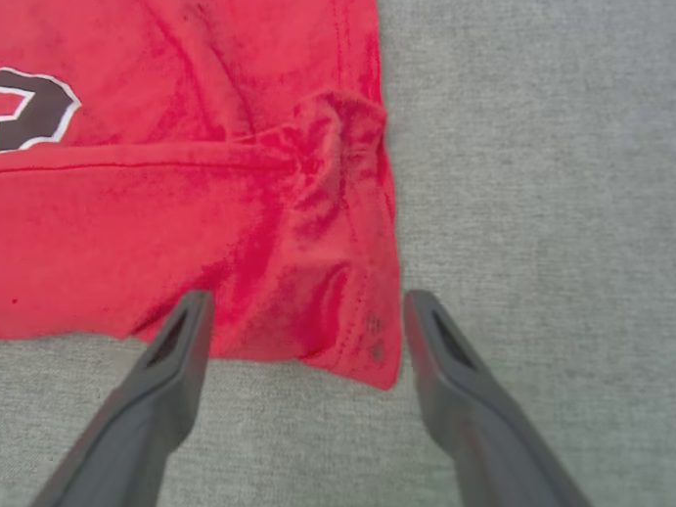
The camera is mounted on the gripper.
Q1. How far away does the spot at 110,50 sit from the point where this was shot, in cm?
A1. approx. 20.1 centimeters

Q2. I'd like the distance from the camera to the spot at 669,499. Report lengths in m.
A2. approx. 0.133 meters

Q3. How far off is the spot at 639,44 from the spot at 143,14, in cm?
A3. approx. 19.6 centimeters

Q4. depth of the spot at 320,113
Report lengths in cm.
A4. approx. 15.2 centimeters

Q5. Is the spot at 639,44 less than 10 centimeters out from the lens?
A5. no

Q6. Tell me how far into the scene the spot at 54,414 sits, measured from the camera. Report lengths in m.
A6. approx. 0.150 meters

